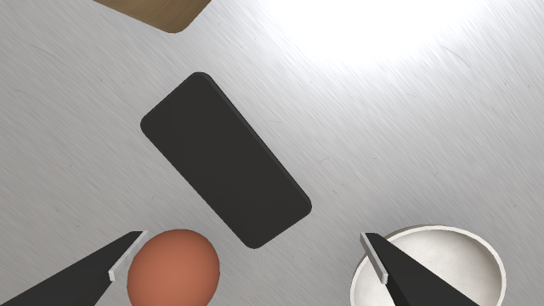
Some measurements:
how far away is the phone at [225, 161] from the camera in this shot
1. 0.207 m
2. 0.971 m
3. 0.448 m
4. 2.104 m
1
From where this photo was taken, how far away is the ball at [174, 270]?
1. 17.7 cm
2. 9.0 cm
1
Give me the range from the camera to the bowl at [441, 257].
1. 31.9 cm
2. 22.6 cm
2
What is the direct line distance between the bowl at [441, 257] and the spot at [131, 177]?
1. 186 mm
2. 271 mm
2
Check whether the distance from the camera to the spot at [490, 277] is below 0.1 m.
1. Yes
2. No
2
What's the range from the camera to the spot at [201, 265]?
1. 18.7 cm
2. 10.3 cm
1
